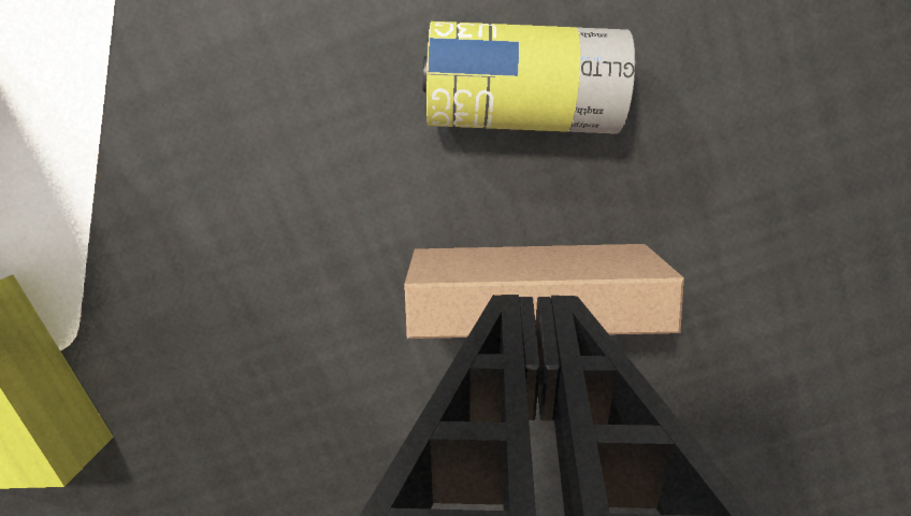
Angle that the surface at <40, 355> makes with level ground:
90°
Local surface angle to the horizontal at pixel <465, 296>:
0°
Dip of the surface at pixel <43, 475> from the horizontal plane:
29°
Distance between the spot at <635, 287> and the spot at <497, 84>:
59 mm
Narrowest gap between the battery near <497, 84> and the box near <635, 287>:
33 mm
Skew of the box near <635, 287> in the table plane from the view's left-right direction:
1°
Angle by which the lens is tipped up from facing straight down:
15°
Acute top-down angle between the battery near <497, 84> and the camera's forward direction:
90°
